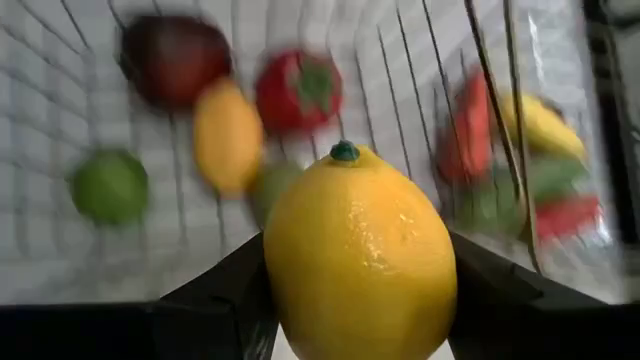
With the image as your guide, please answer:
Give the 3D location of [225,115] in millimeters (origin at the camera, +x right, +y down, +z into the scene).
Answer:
(-68, -46, 224)

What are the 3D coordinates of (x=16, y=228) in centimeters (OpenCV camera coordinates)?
(-21.0, 3.2, 22.1)

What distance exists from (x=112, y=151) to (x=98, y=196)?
0.036 metres

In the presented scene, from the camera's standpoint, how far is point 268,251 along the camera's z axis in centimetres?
7.9

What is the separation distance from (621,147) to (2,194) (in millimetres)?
613

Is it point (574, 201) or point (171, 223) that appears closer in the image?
point (171, 223)

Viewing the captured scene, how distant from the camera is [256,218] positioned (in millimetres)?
261

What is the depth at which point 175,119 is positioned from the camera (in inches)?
10.30

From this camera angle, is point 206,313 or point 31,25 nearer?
point 206,313

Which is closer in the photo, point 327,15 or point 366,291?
point 366,291

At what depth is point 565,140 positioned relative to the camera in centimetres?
31.8

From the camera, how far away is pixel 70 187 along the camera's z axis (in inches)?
8.94

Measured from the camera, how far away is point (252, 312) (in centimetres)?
6.9

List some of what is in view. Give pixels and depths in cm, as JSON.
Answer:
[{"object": "yellow lemon", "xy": [357, 254], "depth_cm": 6.8}]

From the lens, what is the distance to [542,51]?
0.411m

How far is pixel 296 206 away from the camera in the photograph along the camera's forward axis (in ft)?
0.255

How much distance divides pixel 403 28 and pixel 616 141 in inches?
11.91

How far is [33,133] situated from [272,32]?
8.12 inches
